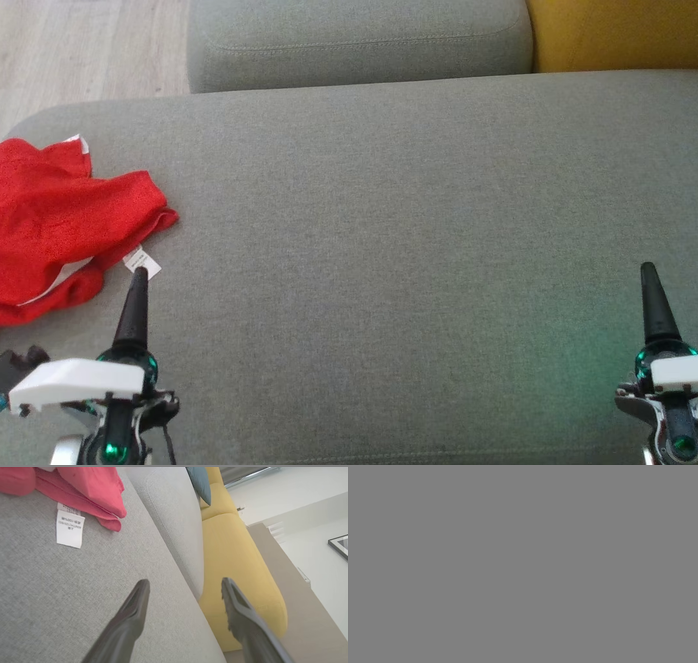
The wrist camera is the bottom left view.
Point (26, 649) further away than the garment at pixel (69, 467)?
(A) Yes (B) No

(B) No

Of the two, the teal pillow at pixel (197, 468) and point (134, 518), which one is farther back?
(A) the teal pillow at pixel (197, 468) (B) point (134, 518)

(A) the teal pillow at pixel (197, 468)

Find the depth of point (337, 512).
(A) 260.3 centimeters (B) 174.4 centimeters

(B) 174.4 centimeters

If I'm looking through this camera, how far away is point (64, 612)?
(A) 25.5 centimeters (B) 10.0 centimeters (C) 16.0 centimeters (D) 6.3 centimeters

(C) 16.0 centimeters

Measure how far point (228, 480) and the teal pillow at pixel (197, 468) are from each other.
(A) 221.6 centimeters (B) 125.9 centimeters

(A) 221.6 centimeters

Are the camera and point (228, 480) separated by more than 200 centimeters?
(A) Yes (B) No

(A) Yes

